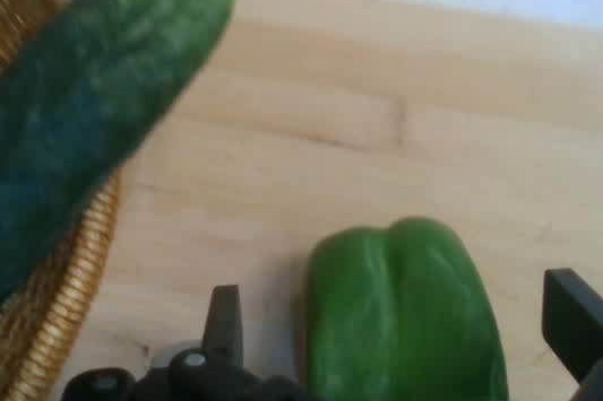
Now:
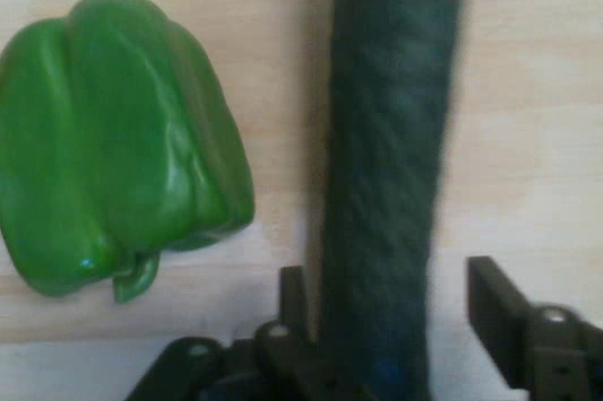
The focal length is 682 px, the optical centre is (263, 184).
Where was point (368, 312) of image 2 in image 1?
out of view
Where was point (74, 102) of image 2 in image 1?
[398, 313]
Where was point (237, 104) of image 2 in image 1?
hidden
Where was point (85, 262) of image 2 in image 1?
out of view
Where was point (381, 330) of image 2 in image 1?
out of view
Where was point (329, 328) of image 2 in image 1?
out of view
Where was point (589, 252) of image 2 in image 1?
out of view
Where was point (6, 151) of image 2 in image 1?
[331, 343]
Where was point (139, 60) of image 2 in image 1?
[462, 290]
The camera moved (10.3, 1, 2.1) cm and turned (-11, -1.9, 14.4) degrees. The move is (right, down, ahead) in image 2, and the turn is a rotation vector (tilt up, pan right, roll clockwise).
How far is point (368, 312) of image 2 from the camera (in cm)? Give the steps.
In image 1: out of view, so can't triangulate
Depth by eye ~ 20.8 cm
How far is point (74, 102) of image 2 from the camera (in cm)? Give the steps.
In image 1: (398, 313)
Lens distortion: small
Corrected for the turn = (398, 313) rotated by (11, 1.9, -14.4) degrees = (431, 142)
Parallax in x = 431 - 74 = 357 px
Pixels from centre = 431 - 263 = 168 px
Depth = (focal length * move right - pixels from centre * move ahead) / parallax = (682 * 10.3 - 168 * 2.1) / 357 = (7024.6 - 352.8) / 357 = 6671.8 / 357 = 18.7 cm
